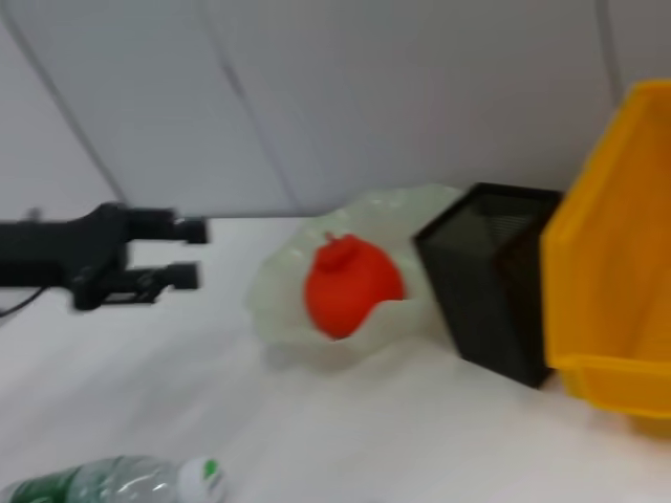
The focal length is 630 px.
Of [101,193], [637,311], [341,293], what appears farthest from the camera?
[101,193]

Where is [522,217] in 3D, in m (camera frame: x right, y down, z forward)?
(0.121, -0.024, 0.429)

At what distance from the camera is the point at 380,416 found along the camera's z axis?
0.456 metres

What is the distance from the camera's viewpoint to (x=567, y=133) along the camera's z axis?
566 mm

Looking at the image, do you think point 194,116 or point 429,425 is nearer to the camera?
point 429,425

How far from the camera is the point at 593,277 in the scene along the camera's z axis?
36.9cm

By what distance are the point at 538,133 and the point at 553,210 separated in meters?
0.212

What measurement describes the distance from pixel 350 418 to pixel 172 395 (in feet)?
0.670

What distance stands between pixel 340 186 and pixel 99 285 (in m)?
0.382

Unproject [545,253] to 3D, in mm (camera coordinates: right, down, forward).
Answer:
(109, 0, 343)

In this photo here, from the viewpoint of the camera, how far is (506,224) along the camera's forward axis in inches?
17.55

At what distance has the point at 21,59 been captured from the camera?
94.7cm

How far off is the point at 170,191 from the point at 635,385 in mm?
781

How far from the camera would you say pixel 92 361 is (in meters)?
0.713

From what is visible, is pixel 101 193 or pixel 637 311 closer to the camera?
pixel 637 311

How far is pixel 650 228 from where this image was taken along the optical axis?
44.0 centimetres

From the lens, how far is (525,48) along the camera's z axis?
21.10 inches

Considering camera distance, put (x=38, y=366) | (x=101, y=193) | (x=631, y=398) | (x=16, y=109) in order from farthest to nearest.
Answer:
(x=101, y=193) → (x=16, y=109) → (x=38, y=366) → (x=631, y=398)

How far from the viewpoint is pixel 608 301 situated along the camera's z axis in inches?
15.17

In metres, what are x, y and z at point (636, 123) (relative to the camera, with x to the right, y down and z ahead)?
(0.195, -0.086, 0.425)

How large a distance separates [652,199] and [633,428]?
6.49 inches

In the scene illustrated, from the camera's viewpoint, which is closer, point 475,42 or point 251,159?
point 475,42

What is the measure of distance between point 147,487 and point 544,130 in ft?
1.430
